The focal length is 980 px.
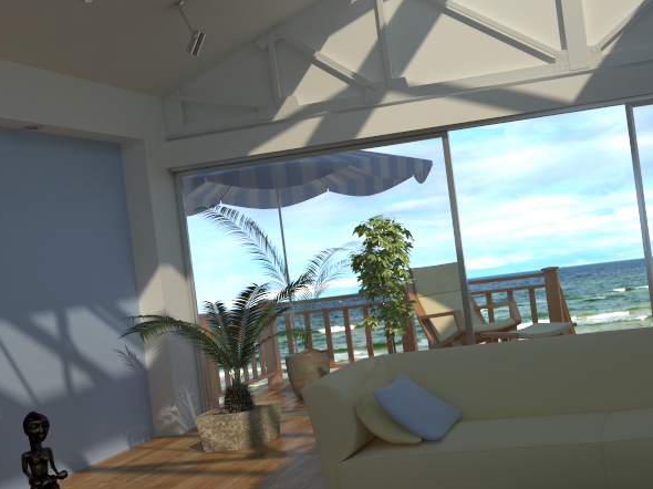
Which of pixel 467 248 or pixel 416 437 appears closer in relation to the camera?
pixel 416 437

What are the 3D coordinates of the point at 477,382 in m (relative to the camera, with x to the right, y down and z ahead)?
(0.70, 0.64, 4.52)

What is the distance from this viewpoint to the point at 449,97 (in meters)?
6.96

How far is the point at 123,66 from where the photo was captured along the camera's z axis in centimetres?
683

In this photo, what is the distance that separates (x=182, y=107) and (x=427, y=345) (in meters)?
2.65

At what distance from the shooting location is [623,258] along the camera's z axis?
13.0 metres

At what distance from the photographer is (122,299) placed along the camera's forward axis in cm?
724

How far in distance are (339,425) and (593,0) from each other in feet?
13.2

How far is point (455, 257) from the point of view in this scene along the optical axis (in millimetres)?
7101

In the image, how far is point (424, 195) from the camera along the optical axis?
7.17 meters

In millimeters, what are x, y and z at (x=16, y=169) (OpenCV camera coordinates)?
(-1912, -464, 6253)

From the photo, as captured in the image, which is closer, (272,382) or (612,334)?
(612,334)

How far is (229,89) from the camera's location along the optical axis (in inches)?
300

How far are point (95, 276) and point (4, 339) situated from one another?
42.6 inches

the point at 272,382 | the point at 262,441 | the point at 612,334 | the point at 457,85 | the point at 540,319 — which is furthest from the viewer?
the point at 540,319

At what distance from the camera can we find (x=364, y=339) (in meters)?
7.34

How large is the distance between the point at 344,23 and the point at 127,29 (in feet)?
5.67

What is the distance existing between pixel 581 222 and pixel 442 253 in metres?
6.57

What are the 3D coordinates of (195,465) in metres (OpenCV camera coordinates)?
(-0.80, 1.35, 6.12)

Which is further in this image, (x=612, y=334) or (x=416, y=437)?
(x=612, y=334)

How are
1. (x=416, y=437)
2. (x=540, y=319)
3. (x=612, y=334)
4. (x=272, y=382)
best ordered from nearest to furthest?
(x=416, y=437), (x=612, y=334), (x=272, y=382), (x=540, y=319)

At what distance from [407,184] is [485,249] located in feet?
21.0

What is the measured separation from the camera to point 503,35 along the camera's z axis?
6.92 meters
